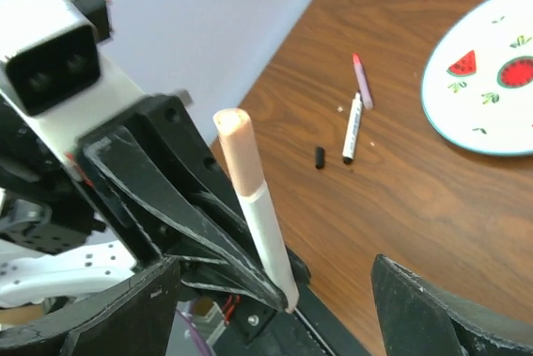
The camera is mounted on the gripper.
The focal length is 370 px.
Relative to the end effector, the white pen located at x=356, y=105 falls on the right.
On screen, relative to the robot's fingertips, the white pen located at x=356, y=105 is higher.
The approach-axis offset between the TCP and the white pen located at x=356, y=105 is 14.2 inches.
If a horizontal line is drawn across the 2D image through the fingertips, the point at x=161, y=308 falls below it.
